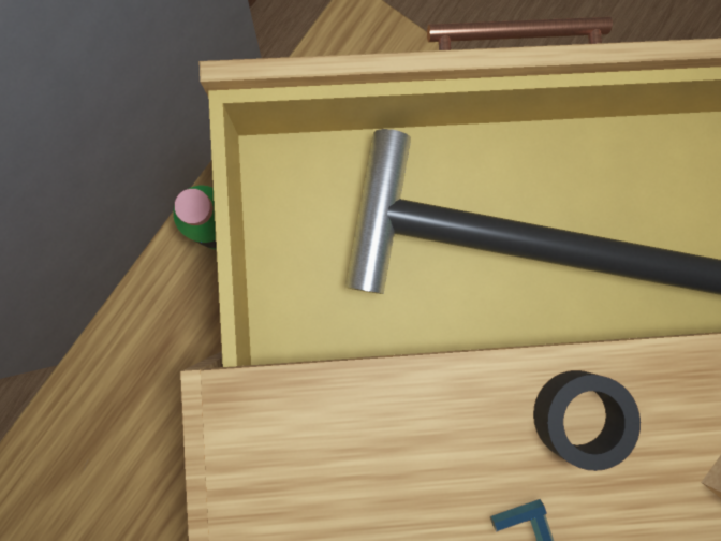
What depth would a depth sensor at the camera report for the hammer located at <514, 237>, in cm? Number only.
36.9

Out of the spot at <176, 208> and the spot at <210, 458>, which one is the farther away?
spot at <176, 208>

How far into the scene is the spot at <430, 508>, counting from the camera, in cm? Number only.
29.0

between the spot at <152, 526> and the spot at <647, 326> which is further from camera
spot at <152, 526>

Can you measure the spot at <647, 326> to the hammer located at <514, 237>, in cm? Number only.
12.5

